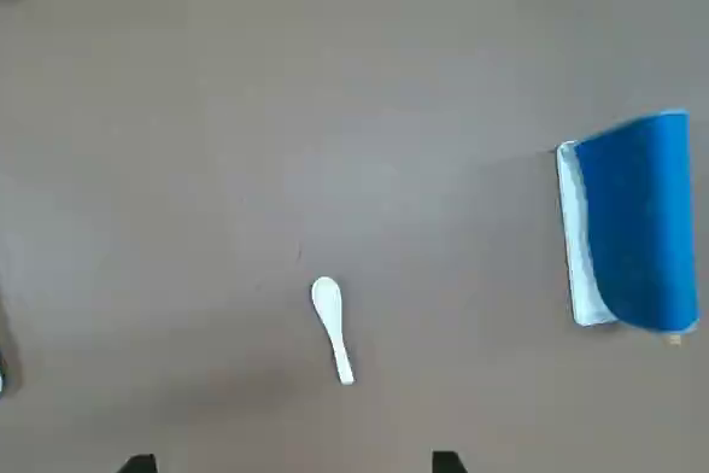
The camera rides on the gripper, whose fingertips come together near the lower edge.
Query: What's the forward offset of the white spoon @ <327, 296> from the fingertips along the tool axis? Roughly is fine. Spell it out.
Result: forty-five centimetres
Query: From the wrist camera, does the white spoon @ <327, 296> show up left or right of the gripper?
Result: right
